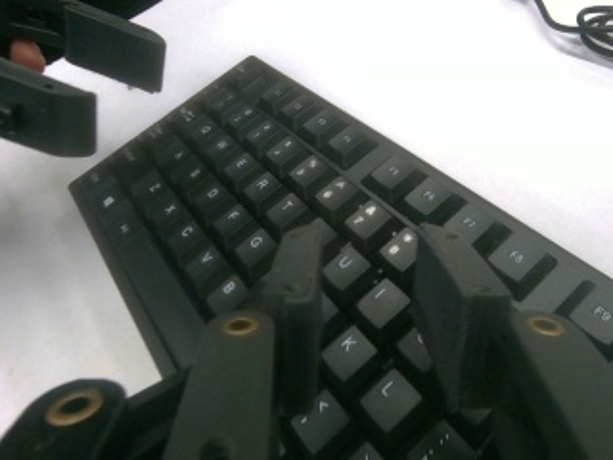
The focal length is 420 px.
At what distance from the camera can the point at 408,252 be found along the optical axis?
0.142 metres

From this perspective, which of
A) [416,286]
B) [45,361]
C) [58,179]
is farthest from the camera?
[58,179]

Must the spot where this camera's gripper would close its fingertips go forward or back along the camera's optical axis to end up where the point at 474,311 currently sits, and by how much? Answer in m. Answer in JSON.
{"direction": "back", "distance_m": 0.042}

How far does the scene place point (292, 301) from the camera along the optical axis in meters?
0.072

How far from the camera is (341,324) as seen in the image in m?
0.135

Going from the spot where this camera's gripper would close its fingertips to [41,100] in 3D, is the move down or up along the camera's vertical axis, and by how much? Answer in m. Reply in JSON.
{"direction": "up", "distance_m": 0.044}

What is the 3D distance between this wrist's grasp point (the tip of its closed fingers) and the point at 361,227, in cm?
4.2

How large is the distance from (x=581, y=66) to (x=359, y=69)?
0.117 metres

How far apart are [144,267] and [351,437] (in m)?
0.110

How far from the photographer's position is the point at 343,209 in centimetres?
16.2

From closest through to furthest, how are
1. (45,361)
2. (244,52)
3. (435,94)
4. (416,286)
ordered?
1. (416,286)
2. (45,361)
3. (435,94)
4. (244,52)

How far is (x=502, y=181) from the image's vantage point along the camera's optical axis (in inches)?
6.85

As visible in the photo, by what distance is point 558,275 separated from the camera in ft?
0.408

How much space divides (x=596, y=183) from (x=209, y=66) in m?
0.247

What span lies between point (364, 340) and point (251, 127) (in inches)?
4.91

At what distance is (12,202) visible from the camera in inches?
10.29

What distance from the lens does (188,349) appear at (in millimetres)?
144

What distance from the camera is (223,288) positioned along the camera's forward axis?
0.157m

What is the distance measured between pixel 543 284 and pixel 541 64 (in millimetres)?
142

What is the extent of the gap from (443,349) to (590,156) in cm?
14.0

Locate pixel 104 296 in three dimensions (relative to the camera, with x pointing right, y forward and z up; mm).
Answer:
(-93, 199, -31)

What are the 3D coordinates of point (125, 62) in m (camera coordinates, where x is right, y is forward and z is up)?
(-0.076, 0.181, 0.071)

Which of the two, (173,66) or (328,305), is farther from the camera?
(173,66)

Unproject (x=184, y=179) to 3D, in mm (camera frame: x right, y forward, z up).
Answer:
(-57, 200, 24)

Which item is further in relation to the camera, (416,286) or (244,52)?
(244,52)

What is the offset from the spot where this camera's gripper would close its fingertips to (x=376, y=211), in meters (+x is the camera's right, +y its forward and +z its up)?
(0.010, 0.043, 0.013)

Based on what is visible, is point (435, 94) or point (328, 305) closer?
point (328, 305)
